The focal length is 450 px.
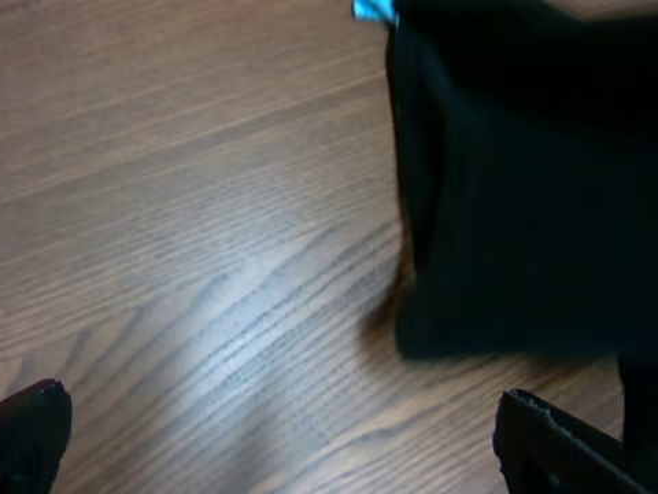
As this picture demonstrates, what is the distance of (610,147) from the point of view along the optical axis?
362 mm

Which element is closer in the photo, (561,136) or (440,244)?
(440,244)

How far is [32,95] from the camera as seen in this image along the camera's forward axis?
26.6 centimetres

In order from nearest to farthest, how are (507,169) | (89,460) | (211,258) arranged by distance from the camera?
1. (89,460)
2. (211,258)
3. (507,169)

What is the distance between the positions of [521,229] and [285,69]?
20.7cm

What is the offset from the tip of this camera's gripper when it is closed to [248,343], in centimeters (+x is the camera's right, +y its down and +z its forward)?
(-3.9, 2.4, 17.1)

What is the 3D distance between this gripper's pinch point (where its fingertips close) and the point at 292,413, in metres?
0.179

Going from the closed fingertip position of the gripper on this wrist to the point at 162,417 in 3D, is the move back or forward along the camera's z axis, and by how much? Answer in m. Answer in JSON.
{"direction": "forward", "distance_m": 0.144}

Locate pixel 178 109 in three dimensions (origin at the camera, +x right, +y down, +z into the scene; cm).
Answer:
(-10.2, -9.4, 29.5)

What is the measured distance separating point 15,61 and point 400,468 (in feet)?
1.162

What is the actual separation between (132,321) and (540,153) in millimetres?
313

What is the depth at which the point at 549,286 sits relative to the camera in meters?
0.317

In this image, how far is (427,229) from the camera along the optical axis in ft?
1.062

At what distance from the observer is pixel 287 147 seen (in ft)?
1.023

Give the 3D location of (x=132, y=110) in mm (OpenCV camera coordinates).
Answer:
(-131, -91, 284)

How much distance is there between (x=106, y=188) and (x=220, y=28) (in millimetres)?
150

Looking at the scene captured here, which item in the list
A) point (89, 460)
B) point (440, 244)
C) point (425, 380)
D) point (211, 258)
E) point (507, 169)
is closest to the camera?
point (89, 460)

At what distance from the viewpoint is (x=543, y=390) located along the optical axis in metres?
0.318

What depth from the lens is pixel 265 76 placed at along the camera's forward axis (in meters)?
0.323

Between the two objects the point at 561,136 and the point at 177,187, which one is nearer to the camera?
the point at 177,187

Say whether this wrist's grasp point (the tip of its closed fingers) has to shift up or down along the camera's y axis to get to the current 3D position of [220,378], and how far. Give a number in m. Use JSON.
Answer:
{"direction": "down", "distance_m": 0.042}

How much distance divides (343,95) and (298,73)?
0.124 feet

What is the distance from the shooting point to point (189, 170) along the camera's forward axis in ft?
0.934

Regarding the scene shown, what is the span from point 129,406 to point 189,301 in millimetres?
67

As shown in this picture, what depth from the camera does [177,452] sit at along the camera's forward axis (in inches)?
9.31

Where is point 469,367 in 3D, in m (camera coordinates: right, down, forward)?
(0.093, 0.080, 0.306)

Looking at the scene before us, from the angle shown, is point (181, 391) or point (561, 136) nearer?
point (181, 391)
